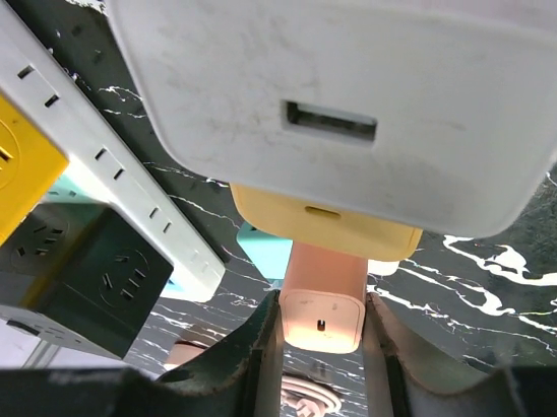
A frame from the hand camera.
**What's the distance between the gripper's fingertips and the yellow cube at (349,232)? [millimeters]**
Roughly 66 millimeters

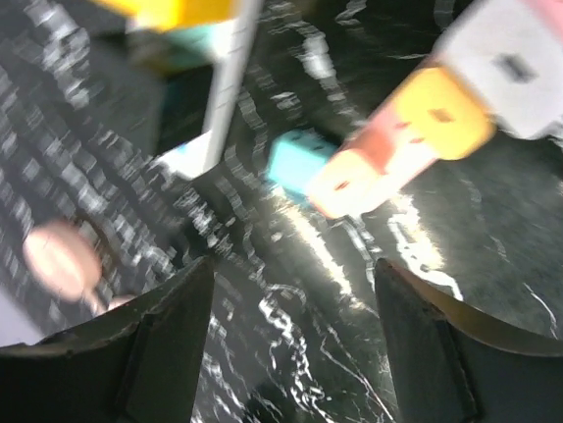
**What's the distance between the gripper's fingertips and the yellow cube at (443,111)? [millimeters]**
Roughly 100 millimeters

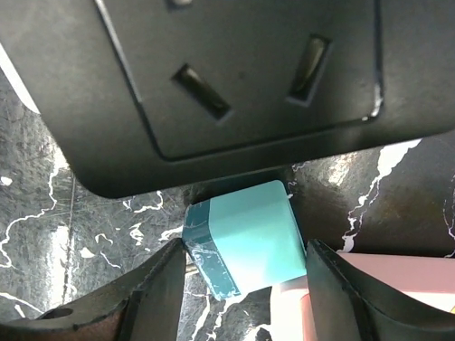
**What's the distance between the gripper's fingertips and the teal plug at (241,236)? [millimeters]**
Roughly 14 millimeters

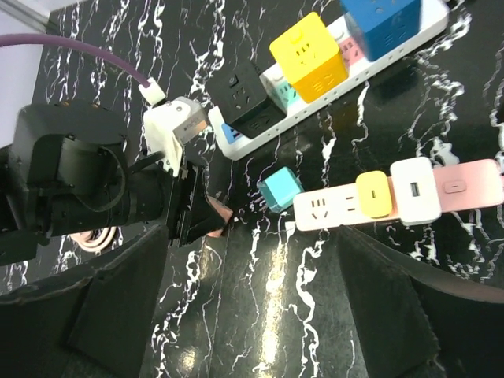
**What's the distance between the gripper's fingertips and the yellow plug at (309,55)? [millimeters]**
Roughly 239 millimeters

